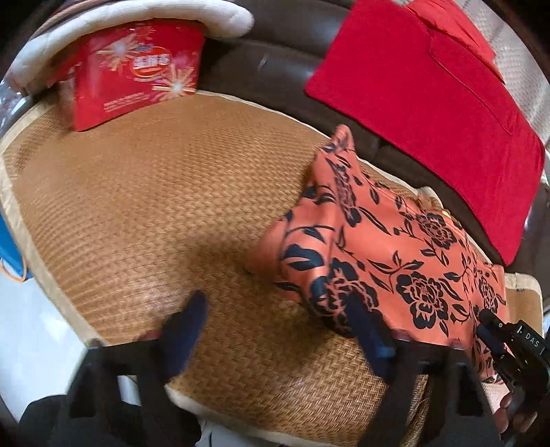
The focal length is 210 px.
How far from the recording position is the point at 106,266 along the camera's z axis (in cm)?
14.0

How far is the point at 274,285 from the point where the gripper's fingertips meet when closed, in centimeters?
4.2

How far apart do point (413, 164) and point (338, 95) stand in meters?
0.241

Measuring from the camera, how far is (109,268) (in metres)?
0.141

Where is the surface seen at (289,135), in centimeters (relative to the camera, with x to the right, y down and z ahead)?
(2.7, -17.3, 33.9)

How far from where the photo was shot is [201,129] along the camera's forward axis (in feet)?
0.946

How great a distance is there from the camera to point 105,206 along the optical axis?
17.1 cm

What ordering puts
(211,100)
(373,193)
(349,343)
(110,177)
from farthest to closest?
(211,100)
(373,193)
(110,177)
(349,343)

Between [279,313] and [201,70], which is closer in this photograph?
[279,313]

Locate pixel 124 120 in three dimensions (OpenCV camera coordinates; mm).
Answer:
(-265, -202, 265)

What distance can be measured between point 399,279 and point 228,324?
18.2cm

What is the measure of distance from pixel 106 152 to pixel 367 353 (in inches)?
13.99

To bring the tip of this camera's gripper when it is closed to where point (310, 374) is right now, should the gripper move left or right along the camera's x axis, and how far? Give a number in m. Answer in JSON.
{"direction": "right", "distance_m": 0.029}

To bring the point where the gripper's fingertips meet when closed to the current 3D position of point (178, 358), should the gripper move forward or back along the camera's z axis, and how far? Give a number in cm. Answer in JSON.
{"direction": "back", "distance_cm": 6.5}

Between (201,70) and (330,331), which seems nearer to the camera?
(330,331)

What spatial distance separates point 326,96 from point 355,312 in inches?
18.57

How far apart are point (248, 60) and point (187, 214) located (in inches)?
18.17

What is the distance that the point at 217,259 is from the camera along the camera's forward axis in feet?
0.576

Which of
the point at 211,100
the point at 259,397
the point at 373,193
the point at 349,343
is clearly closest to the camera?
the point at 259,397

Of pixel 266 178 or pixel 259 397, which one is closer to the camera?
pixel 259 397

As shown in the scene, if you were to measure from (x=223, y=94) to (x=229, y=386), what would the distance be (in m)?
0.569

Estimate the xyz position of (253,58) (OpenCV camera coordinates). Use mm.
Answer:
(-51, -439, 388)

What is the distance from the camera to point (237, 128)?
312 mm

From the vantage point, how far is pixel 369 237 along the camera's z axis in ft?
0.734

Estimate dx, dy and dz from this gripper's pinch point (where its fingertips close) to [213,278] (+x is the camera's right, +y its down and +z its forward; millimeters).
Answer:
(-49, 1, 34)

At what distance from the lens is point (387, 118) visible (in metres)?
0.383

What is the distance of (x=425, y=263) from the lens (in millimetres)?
223
